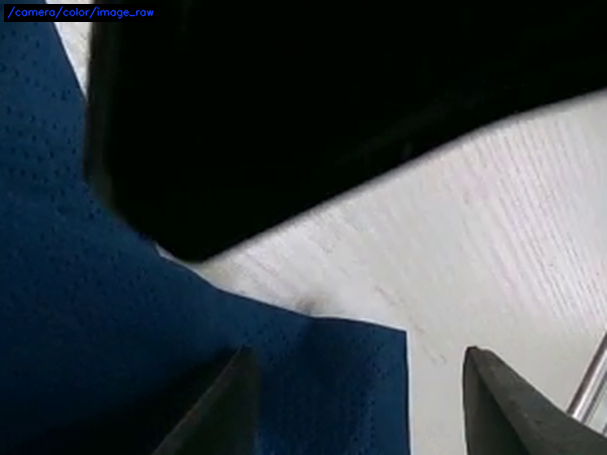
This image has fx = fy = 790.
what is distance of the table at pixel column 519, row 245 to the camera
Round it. 23 cm
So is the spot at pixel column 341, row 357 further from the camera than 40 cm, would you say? nope
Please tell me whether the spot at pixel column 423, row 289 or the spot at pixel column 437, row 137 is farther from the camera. the spot at pixel column 423, row 289
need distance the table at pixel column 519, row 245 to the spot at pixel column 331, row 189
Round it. 18 cm
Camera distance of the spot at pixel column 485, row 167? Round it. 21 cm
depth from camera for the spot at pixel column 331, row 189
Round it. 6 cm
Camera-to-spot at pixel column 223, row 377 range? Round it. 13 cm
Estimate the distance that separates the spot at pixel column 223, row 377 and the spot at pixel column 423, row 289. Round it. 9 cm
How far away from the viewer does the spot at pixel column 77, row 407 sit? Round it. 13 cm
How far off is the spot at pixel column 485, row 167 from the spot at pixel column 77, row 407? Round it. 12 cm
